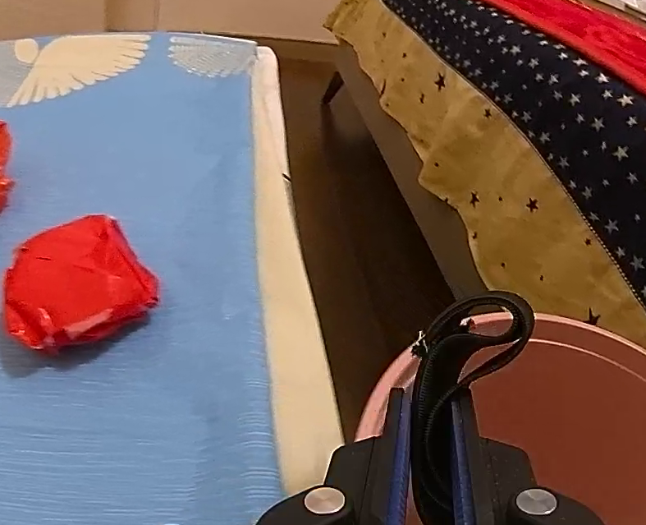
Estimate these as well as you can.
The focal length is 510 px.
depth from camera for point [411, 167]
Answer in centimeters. 72.5 cm
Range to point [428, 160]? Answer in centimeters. 59.5 cm
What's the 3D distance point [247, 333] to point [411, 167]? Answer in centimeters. 55.3 cm
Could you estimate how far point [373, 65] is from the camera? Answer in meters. 0.900 m
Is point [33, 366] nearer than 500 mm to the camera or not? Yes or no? yes
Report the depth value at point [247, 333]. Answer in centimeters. 22.4 cm
